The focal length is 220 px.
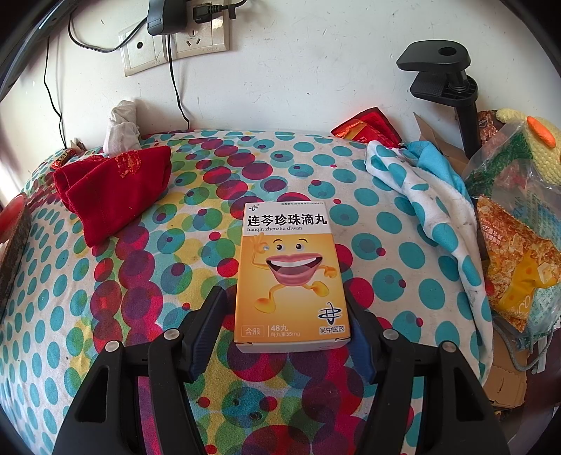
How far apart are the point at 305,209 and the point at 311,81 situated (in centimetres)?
21.6

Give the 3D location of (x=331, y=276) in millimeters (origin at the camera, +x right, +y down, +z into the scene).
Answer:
(24, 22, 103)

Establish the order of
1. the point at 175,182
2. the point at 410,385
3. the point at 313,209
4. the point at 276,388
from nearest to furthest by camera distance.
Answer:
the point at 410,385 < the point at 276,388 < the point at 313,209 < the point at 175,182

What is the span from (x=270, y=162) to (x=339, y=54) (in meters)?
0.174

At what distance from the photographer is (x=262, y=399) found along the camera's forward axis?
8.6cm

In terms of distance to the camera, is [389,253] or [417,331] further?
[389,253]

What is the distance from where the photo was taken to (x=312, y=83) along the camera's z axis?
0.234 meters

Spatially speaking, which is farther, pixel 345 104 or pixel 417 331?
pixel 345 104

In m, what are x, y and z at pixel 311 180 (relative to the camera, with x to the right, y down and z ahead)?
(0.026, -0.049, 0.196)

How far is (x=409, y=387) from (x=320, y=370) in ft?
0.209

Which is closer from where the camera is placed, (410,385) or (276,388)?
(410,385)

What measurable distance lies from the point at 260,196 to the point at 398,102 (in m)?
0.226

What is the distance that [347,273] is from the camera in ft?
0.446

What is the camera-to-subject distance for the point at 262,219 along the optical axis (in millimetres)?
127

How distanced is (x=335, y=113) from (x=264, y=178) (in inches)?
6.28

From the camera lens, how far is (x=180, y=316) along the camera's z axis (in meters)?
0.112

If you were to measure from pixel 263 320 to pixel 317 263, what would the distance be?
0.040 m

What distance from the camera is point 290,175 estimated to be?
201mm

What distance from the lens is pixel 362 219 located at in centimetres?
16.7

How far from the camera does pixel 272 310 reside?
92 mm

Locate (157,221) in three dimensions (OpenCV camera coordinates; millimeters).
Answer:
(-111, -10, 161)

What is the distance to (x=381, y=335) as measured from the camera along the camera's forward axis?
0.071 m

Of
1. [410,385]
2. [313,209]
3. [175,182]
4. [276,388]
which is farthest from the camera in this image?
[175,182]
